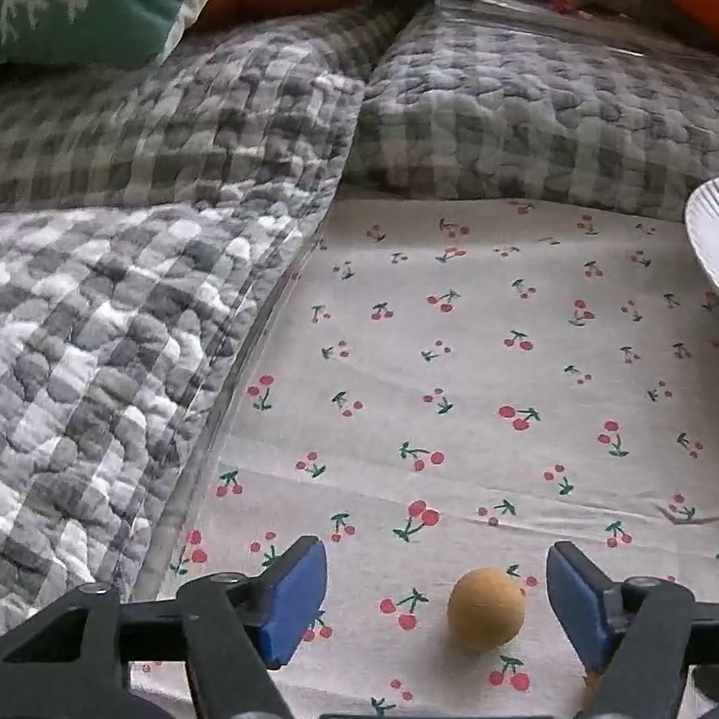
Prompt: Tell me whether the cherry-print cloth at column 496, row 362 needs to go down or up in the image to reach the small tan round fruit at column 485, row 607.
Response: down

Prompt: What depth direction, closer to the camera or farther from it, takes the small tan round fruit at column 485, row 607 to the cherry-print cloth at column 496, row 362?
Response: farther

Prompt: Tell me which way the small tan round fruit at column 485, row 607 should move sideways to be centred in the frame.
Response: left

Prompt: Considering only width, is the small tan round fruit at column 485, row 607 too wide to pass between fingers opened to 0.052 m? Return a boolean.
Response: false

